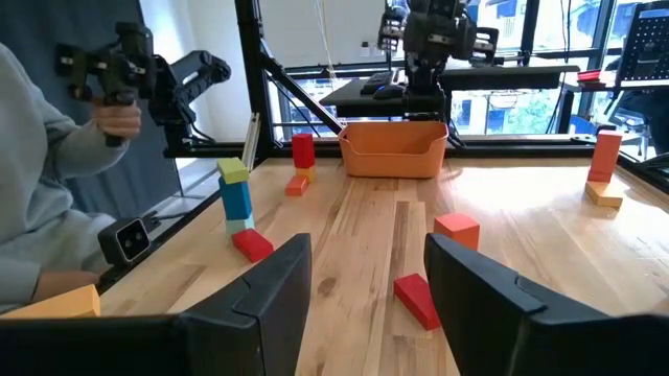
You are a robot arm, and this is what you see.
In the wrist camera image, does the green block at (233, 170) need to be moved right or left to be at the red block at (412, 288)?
Right.

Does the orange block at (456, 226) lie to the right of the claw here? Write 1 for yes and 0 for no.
1

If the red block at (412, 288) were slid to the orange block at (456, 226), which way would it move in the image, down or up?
Up.

